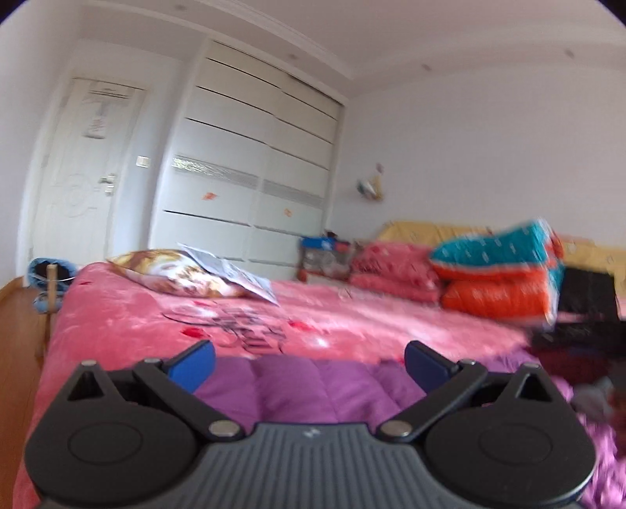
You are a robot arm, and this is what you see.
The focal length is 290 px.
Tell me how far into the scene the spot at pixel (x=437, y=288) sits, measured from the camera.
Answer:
The camera is 1.44 metres from the spot at pixel (x=437, y=288).
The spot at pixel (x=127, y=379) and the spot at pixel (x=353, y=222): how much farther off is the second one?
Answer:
The spot at pixel (x=353, y=222) sits 2.52 metres further back.
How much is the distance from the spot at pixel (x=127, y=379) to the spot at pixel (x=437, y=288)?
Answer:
Estimated: 1.53 metres.
